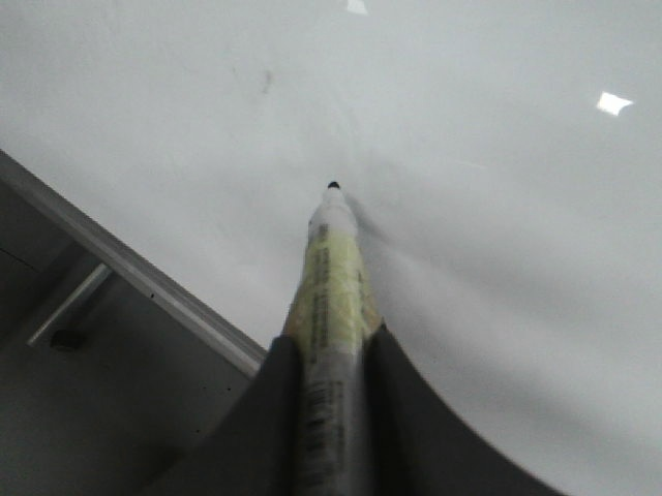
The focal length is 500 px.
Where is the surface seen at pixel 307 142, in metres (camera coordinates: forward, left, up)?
(0.202, 0.011, 0.038)

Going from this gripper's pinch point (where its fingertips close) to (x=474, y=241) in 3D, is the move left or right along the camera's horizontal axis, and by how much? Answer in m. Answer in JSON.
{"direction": "right", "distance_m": 0.048}

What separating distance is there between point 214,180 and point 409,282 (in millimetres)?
103

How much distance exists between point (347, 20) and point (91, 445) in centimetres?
116.1

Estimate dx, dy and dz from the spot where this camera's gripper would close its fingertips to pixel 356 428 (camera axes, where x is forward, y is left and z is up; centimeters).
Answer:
(-2.5, -0.3, -0.3)

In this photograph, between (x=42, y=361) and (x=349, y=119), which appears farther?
(x=42, y=361)

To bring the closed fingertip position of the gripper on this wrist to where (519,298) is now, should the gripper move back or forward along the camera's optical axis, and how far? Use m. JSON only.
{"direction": "forward", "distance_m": 0.057}

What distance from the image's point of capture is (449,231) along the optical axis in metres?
0.181

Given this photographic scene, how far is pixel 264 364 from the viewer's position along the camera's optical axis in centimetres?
9.9

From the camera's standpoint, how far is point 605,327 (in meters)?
0.162

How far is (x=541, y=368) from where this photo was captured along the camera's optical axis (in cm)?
17.8

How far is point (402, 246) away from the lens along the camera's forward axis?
193 mm

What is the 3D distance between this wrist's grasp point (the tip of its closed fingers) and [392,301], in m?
0.090

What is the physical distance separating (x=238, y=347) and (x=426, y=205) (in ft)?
0.433

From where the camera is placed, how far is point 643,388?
0.161 meters

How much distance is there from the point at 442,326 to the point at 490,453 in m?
0.126

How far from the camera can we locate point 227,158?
0.228 metres

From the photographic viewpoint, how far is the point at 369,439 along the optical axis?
0.304 ft

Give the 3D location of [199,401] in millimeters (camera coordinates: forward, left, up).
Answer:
(1084, 290, -350)

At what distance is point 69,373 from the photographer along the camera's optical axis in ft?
3.775

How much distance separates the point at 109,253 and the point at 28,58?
11.7 centimetres

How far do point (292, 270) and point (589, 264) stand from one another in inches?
4.73

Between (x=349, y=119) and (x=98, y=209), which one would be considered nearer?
(x=349, y=119)

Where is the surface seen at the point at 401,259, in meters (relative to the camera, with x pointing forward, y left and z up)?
(0.195, -0.026, -0.009)

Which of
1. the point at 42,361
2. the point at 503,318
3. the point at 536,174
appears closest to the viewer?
the point at 536,174

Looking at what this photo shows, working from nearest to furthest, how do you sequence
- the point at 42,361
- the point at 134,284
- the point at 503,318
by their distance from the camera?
the point at 503,318
the point at 134,284
the point at 42,361

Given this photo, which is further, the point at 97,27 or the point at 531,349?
the point at 97,27
